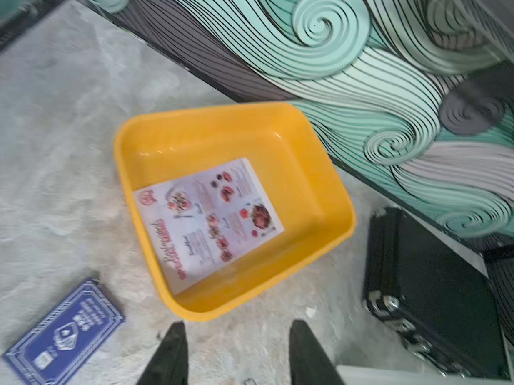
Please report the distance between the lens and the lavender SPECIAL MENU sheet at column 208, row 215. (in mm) 427mm
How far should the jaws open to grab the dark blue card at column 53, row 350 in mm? 58mm
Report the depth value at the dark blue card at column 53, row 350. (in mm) 275mm
